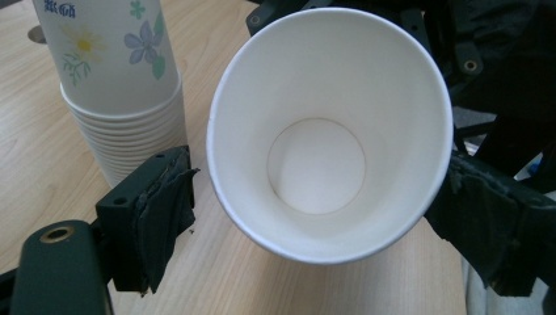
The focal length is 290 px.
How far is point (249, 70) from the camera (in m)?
0.085
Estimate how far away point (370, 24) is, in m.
0.078
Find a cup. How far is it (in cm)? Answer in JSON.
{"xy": [329, 137], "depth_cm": 11.4}
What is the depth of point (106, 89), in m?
0.157
